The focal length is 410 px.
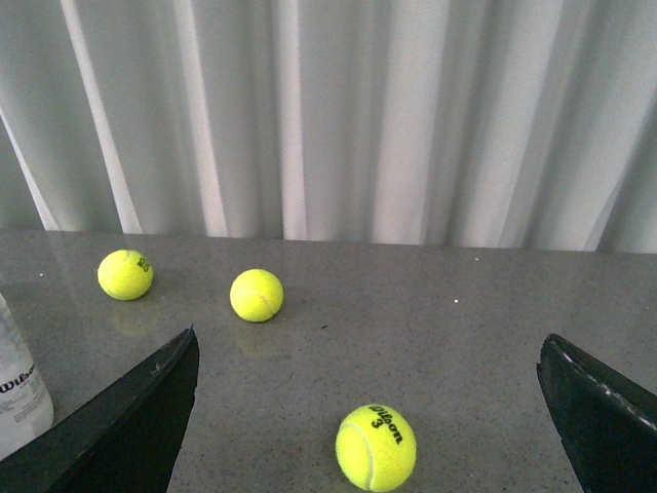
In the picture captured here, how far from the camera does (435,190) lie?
692 mm

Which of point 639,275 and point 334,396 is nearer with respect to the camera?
point 334,396

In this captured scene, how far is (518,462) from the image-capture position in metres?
0.370

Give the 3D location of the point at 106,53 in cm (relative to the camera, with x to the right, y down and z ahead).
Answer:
(-31.9, -28.3, 58.0)

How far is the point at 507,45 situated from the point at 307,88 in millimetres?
288

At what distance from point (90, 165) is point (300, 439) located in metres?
0.601

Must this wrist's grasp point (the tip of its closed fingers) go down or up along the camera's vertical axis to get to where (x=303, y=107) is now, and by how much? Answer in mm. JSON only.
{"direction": "up", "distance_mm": 236}

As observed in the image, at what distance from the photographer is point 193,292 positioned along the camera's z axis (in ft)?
1.941

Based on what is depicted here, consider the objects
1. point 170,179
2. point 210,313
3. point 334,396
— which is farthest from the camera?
point 170,179

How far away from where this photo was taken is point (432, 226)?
73.3 cm

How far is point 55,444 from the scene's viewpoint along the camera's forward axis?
0.063 metres

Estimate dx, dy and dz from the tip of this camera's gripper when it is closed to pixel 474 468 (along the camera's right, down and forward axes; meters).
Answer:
(0.123, 0.173, 0.264)

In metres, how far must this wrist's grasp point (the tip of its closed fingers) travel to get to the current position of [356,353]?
0.402

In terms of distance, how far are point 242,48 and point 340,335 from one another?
429 millimetres

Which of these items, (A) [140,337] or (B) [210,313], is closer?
(A) [140,337]

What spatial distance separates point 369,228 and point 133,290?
400 mm

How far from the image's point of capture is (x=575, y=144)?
647 mm

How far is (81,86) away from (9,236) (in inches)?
12.64

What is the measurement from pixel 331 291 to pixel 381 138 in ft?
0.833

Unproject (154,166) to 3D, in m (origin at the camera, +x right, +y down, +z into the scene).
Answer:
(-0.298, -0.145, 0.696)

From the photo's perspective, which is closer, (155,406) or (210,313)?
(155,406)

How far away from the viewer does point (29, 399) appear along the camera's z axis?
33.9 cm

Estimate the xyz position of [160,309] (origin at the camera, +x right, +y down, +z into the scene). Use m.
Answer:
(-0.229, 0.079, 0.556)

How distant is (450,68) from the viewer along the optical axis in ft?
1.916

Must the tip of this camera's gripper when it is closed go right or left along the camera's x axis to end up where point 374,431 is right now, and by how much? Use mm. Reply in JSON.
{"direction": "right", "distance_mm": 29}

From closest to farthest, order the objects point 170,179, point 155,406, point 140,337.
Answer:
point 155,406 < point 140,337 < point 170,179

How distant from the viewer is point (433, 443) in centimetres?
38.7
